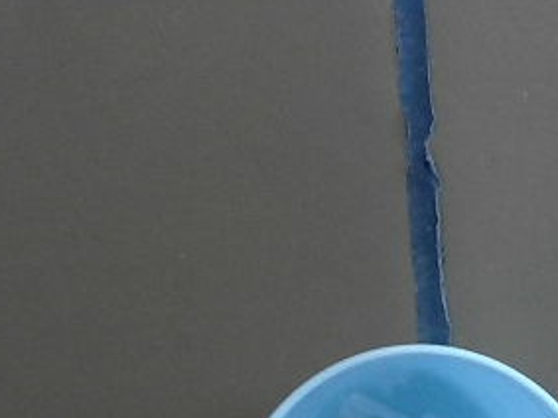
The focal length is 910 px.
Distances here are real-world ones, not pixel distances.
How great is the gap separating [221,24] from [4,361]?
11.8 cm

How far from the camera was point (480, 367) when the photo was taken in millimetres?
188

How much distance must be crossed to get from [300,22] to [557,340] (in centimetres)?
12.0

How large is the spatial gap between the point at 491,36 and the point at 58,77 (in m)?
0.13

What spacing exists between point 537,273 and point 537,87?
5.5cm

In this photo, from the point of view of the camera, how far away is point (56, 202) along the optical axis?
279mm

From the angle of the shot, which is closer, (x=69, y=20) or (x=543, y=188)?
(x=543, y=188)

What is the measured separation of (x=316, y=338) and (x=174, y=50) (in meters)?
0.10

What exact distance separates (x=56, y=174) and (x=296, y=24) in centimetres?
8.5

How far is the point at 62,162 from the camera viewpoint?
0.28 meters

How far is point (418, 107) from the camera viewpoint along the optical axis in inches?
10.56

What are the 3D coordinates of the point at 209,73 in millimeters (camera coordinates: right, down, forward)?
(-21, -41, 276)

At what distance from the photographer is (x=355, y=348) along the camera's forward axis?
265mm

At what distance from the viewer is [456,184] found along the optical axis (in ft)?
0.87

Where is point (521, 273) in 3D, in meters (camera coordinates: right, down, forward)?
(0.070, 0.019, 0.261)

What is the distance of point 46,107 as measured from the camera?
0.28m

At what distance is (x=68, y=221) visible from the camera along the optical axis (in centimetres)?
27.8

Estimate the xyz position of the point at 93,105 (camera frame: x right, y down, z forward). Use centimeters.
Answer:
(-5.6, -3.1, 28.0)

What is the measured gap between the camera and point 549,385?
0.26 metres

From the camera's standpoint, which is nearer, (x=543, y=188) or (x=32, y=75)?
(x=543, y=188)

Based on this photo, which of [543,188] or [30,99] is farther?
[30,99]
